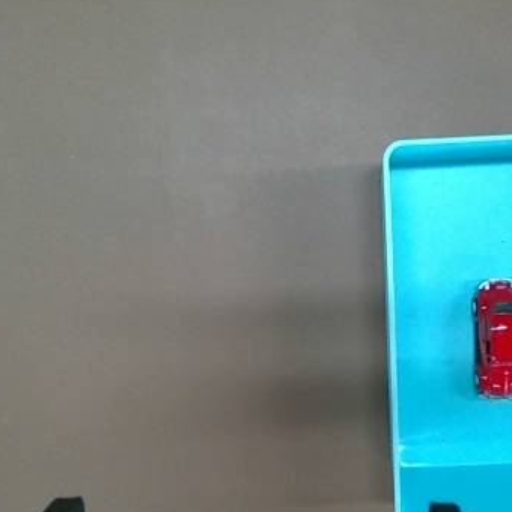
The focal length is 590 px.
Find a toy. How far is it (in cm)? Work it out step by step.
Pixel: (499, 306)
Edge pixels: (498, 279), (502, 396)
Size in the image = √((502 − 498)² + (396 − 279)²) = 117 px
Actual size ≈ 10.8 cm
Depth = focal length × actual size ÷ size in the image = 590 × 10.8 ÷ 117 = 54.5 cm
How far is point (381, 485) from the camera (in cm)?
58.3
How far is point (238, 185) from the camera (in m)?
0.535
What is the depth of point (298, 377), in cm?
56.5
